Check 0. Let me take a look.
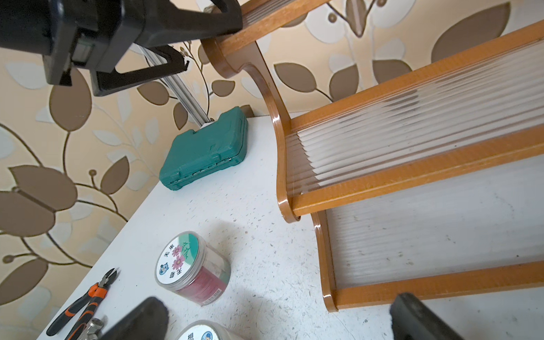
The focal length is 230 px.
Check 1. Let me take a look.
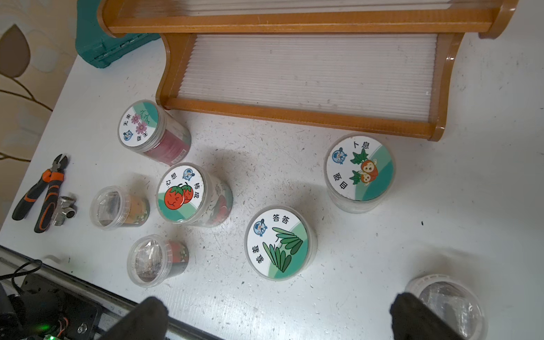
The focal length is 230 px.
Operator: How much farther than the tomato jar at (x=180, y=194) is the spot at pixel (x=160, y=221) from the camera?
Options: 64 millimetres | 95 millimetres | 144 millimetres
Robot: 95 millimetres
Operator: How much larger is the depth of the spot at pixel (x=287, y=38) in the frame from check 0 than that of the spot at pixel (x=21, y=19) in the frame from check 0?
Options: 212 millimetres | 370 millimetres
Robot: 370 millimetres
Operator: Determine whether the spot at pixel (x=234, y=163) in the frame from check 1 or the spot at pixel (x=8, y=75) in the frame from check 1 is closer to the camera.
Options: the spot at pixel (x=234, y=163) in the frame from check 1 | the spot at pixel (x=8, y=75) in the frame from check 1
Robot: the spot at pixel (x=234, y=163) in the frame from check 1
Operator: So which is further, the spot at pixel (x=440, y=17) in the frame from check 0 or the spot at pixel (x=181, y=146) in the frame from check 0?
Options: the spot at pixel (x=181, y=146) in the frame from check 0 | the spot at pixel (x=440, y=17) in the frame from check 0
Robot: the spot at pixel (x=181, y=146) in the frame from check 0
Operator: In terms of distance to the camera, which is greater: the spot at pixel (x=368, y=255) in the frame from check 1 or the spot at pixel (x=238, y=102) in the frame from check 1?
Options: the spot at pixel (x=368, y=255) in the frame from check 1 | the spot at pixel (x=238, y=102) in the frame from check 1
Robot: the spot at pixel (x=238, y=102) in the frame from check 1
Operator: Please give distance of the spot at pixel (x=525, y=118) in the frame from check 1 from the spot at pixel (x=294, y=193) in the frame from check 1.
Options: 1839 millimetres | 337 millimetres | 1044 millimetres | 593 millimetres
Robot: 337 millimetres
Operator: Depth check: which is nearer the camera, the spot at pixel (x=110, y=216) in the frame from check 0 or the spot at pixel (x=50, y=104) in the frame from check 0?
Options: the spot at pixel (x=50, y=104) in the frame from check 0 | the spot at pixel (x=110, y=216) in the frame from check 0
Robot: the spot at pixel (x=50, y=104) in the frame from check 0
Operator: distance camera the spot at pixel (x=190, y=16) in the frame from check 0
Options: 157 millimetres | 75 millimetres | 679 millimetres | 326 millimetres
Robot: 157 millimetres
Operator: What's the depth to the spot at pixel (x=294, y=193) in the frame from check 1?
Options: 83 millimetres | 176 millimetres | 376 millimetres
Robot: 376 millimetres
